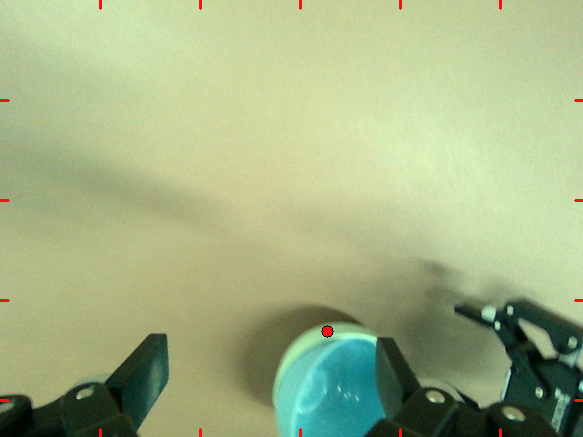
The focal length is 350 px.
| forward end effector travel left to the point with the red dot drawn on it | 7 inches |
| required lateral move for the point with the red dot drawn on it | right |
